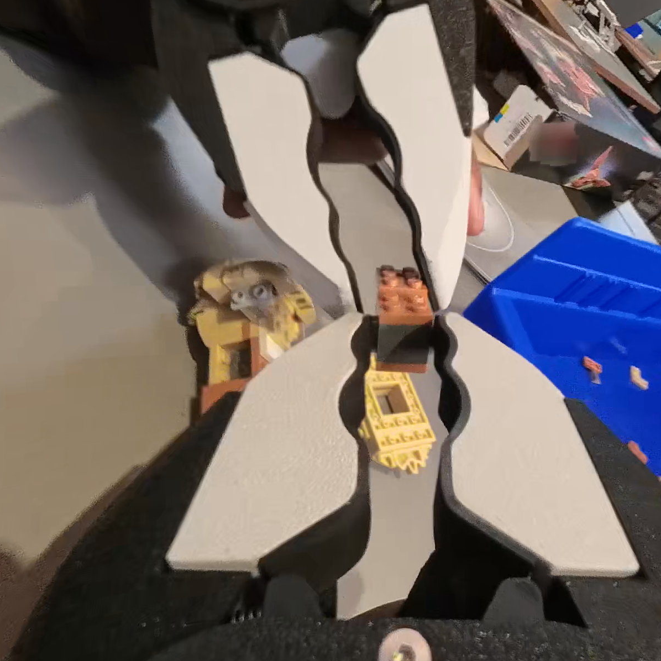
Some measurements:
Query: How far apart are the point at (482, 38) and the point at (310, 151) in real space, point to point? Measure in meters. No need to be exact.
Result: 0.50 m.
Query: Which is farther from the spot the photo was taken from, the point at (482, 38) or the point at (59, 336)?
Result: The point at (482, 38).
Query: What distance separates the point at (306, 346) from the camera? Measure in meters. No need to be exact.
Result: 0.11 m.
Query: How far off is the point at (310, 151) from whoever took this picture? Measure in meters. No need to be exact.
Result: 0.15 m.
